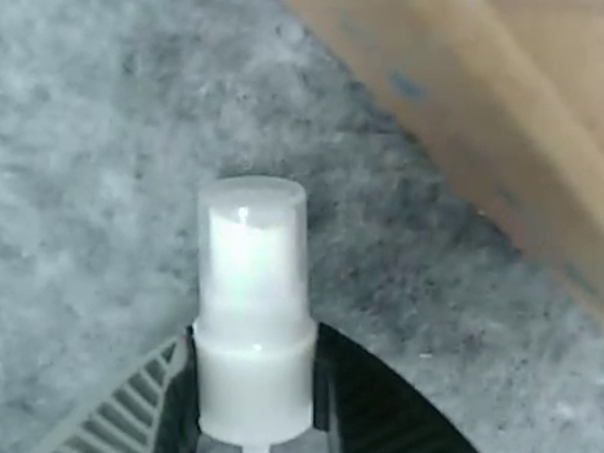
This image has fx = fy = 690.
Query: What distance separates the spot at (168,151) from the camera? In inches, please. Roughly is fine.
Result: 5
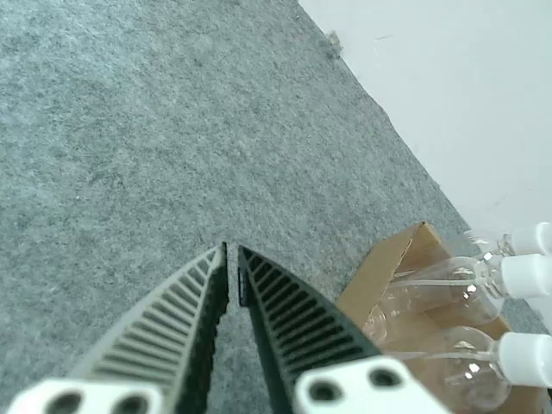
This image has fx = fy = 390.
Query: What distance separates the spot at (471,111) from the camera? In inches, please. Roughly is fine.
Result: 19
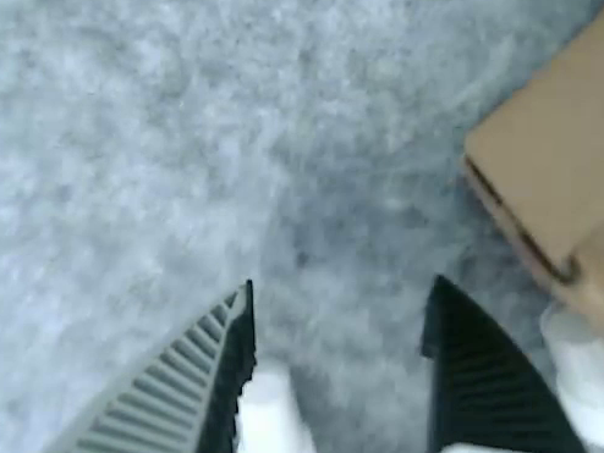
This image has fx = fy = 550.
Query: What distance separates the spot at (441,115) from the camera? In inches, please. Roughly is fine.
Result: 5
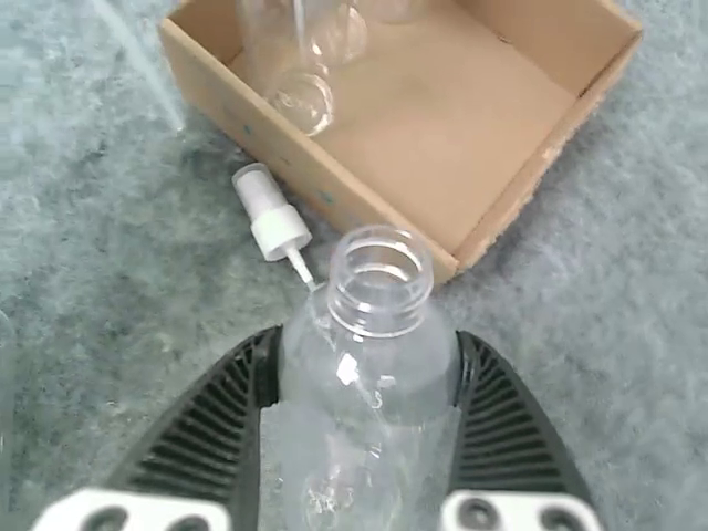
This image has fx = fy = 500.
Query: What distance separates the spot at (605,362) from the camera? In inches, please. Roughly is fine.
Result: 10
